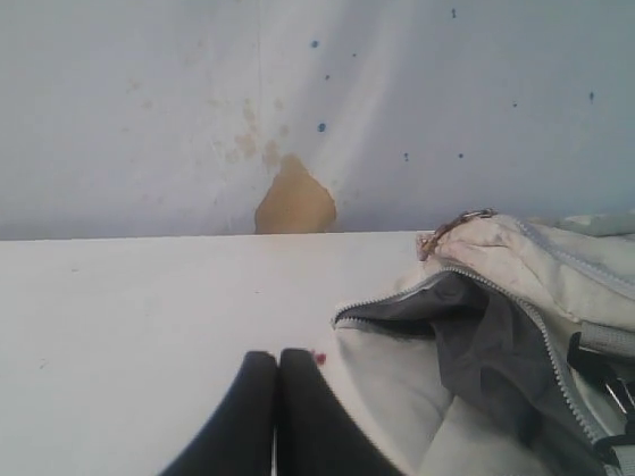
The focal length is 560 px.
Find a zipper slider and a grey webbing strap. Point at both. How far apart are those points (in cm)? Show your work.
Zipper slider: pixel (426, 242), depth ≈ 44.1 cm
Grey webbing strap: pixel (606, 340), depth ≈ 30.9 cm
Offset in the image plane ≈ 8.0 cm
Depth offset = 44.1 − 30.9 = 13.2 cm
Straight-line distance = √(offset in the image plane² + depth offset²) = √(8.0² + 13.2²) = 15.4 cm
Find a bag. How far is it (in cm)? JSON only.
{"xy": [487, 374], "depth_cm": 34.2}
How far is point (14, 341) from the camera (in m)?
0.542
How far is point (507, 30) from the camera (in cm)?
70.2
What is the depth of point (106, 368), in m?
0.495
